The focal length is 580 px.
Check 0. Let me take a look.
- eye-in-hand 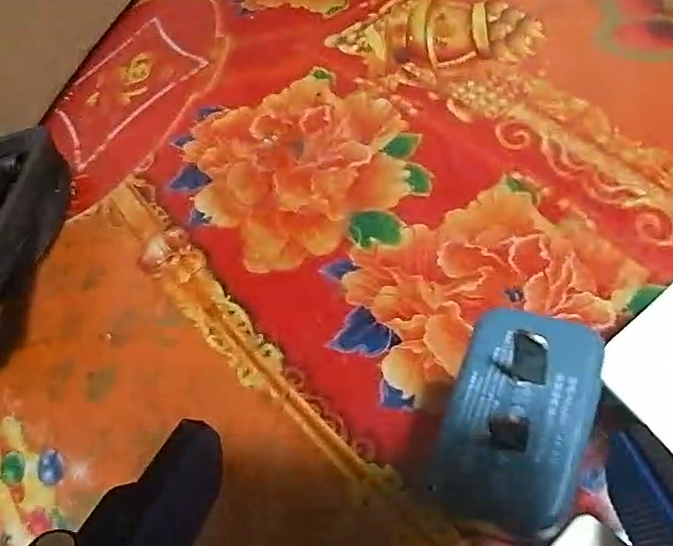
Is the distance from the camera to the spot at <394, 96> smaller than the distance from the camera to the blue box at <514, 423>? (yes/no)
no
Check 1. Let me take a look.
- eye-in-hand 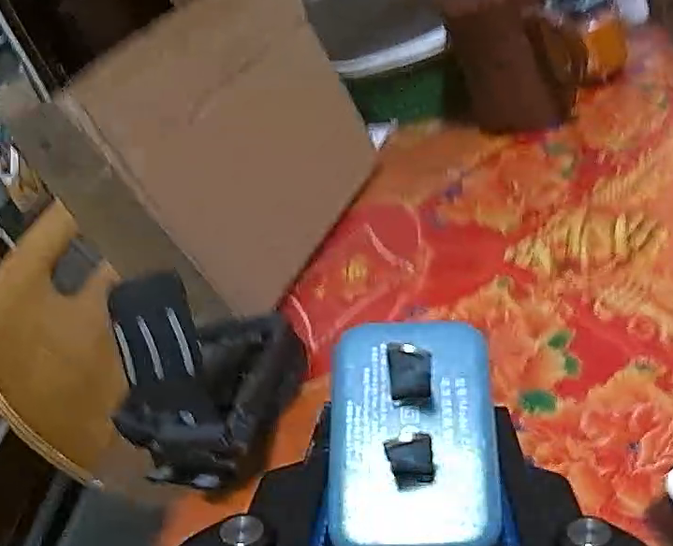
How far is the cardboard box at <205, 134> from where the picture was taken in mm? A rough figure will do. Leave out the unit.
412
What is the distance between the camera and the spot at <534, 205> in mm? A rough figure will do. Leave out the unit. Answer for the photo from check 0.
208
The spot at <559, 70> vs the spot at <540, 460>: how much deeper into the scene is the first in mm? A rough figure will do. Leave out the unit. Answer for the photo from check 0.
125
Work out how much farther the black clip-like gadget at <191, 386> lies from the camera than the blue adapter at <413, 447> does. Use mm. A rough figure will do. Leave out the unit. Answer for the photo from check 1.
249
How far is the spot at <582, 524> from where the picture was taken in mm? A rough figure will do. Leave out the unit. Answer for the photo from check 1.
71
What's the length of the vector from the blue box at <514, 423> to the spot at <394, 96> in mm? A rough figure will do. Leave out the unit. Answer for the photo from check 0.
178
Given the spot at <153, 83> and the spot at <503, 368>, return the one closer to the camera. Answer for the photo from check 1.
spot at <503, 368>
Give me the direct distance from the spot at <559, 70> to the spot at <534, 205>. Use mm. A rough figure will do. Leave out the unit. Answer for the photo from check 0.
80
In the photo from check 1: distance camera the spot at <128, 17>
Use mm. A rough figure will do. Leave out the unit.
1171
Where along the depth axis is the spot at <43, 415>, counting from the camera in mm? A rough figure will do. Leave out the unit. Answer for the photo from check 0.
218
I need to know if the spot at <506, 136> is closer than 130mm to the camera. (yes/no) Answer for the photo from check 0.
no
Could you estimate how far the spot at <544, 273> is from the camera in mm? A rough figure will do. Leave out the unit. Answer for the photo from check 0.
192
